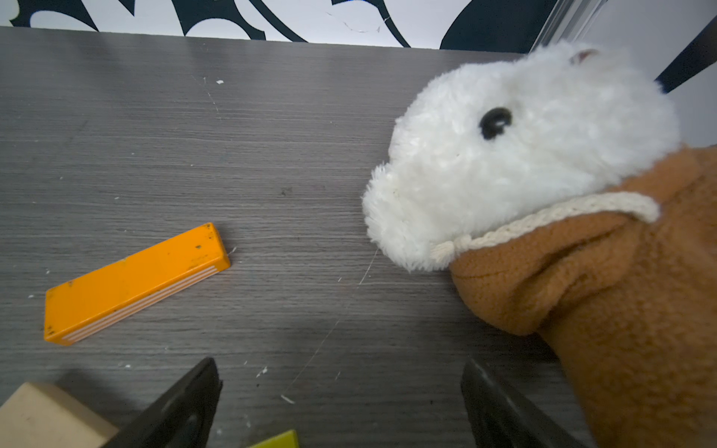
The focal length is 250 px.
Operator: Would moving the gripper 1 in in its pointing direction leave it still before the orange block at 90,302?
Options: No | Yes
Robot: Yes
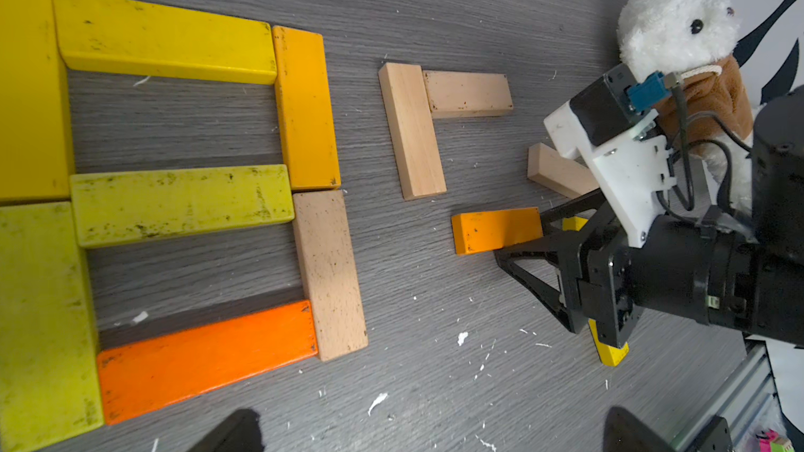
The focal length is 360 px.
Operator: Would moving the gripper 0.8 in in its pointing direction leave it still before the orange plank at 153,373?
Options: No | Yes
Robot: Yes
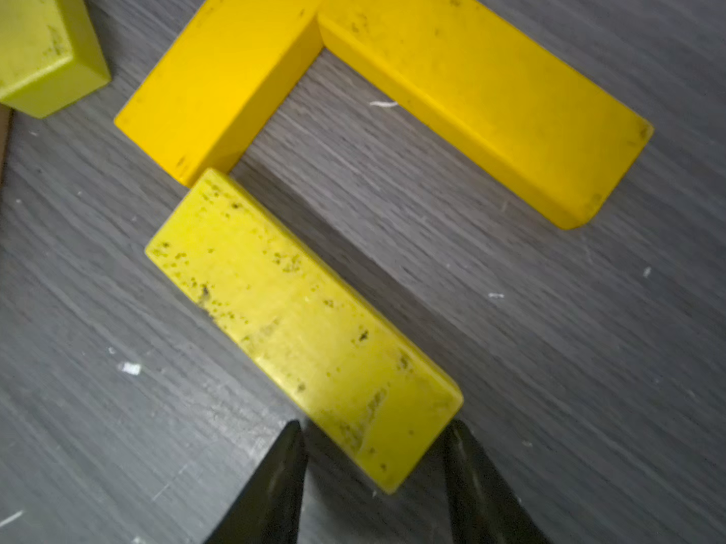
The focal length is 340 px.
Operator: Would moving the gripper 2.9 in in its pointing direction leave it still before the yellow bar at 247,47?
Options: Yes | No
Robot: No
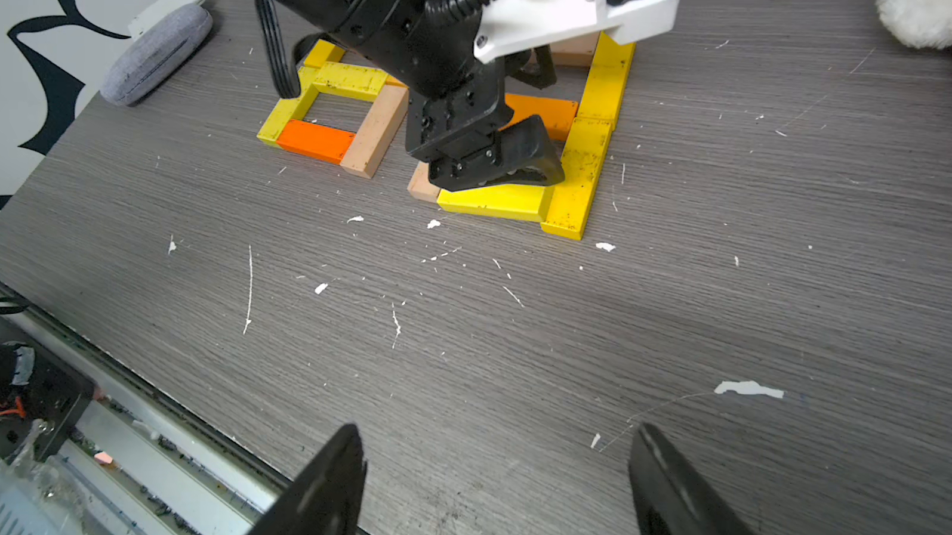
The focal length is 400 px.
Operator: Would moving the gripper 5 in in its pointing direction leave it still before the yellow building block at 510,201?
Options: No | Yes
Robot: Yes
